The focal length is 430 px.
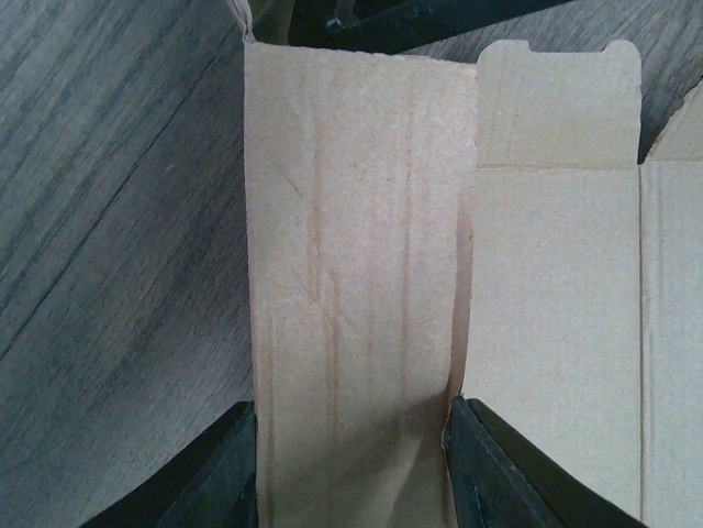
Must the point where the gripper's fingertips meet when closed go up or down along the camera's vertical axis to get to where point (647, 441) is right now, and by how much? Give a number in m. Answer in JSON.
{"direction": "down", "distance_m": 0.042}

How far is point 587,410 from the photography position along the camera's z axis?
0.184m

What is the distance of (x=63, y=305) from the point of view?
0.553ft

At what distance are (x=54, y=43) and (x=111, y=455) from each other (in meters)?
0.165

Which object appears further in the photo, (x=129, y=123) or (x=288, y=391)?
(x=129, y=123)

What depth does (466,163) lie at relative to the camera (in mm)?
91

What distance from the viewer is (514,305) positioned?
7.10 inches

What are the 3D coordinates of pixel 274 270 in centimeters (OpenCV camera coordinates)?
(-1.7, 0.0, 8.7)

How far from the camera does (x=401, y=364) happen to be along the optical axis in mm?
91

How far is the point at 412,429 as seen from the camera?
93mm

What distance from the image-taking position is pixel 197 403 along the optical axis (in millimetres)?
173

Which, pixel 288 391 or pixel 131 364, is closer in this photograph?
pixel 288 391

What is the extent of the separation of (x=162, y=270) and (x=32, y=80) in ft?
0.293

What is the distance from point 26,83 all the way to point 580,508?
0.219m

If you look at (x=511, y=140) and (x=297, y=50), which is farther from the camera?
(x=511, y=140)

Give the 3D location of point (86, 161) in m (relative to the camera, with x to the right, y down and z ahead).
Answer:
(-0.107, -0.042, 0.169)

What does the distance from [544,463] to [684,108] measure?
19.4 centimetres

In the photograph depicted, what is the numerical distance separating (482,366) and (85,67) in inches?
7.90

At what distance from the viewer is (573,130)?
18.2 cm

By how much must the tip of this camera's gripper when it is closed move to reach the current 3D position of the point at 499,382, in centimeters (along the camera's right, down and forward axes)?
(5.9, 1.3, 8.4)

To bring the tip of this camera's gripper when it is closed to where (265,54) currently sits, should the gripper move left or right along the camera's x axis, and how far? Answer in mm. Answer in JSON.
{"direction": "left", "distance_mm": 19}

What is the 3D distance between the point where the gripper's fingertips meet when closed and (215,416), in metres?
0.101

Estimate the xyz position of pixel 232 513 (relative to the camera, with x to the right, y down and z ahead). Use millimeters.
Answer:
(-22, 44, 76)

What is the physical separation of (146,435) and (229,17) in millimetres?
172

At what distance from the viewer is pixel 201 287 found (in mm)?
173
